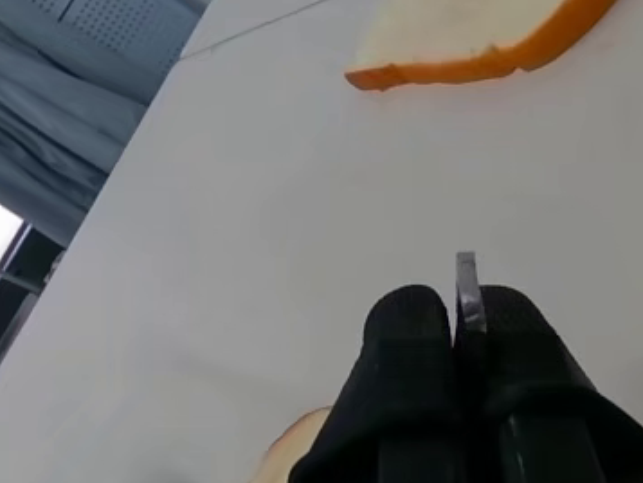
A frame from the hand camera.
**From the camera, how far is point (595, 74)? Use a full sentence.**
Seen from the camera, point (595, 74) lies at a depth of 20.2 cm.

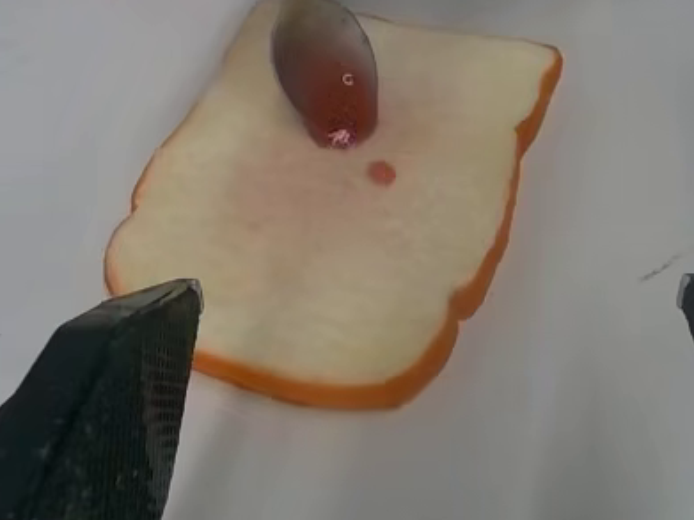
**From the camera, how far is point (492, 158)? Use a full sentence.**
Seen from the camera, point (492, 158) lies at a depth of 19.9 cm.

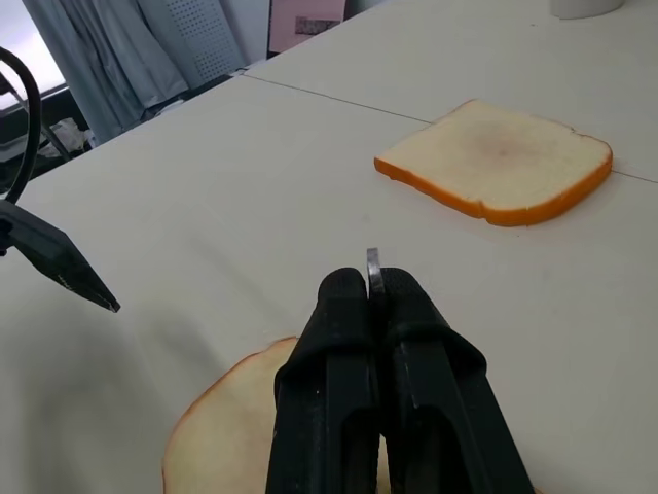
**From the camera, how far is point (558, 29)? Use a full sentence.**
Seen from the camera, point (558, 29) lies at a depth of 43.5 cm.

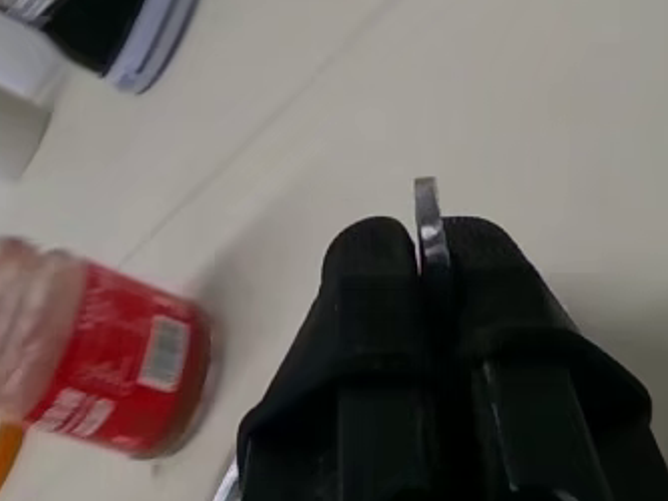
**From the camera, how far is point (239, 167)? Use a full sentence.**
Seen from the camera, point (239, 167) lies at a depth of 33.4 cm.

